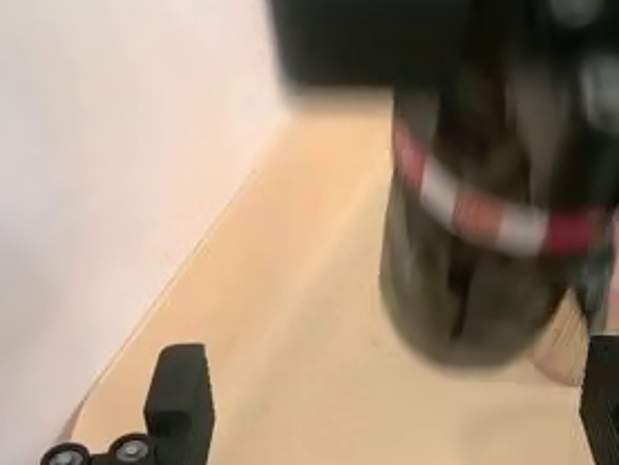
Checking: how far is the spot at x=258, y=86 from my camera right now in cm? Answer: 38.4
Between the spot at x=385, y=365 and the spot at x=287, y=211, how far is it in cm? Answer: 8.8
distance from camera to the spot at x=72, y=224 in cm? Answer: 27.8
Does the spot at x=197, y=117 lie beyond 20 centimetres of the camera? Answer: Yes
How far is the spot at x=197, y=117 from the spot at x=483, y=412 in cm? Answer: 18.2
